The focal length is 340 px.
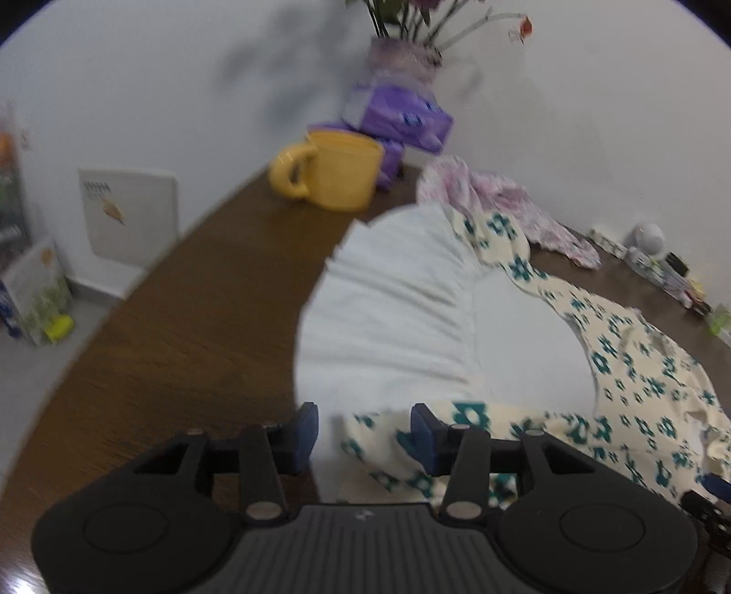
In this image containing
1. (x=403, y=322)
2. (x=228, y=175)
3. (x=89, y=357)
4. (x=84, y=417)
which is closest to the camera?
(x=84, y=417)

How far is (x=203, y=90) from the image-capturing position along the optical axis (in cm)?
56.5

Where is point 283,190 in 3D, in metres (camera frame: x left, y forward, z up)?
(0.091, 0.346, 0.155)

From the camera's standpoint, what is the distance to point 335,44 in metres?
0.49

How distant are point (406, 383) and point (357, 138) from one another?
328 mm

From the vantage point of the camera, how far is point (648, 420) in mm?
252

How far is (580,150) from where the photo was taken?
0.56 metres

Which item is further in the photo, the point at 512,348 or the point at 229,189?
the point at 229,189

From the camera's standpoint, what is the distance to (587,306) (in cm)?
37.2

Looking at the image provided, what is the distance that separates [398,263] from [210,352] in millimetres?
178

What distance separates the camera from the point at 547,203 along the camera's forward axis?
66.0 cm

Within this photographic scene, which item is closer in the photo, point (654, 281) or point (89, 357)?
point (89, 357)

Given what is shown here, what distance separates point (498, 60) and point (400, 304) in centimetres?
59.8

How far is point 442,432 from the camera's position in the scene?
108 mm

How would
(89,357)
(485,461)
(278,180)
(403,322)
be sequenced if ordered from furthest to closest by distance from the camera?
(278,180) → (403,322) → (89,357) → (485,461)

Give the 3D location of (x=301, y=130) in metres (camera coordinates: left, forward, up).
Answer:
(0.138, 0.627, 0.428)

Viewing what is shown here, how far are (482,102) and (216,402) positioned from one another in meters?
0.70

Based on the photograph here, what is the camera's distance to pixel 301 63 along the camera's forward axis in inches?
20.74

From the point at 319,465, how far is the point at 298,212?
285 millimetres

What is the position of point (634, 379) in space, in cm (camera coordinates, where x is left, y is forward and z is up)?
(-30.4, 29.4, -5.5)

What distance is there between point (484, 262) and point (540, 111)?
0.47 metres

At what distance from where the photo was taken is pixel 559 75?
461mm

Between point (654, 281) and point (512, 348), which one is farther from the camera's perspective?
point (654, 281)
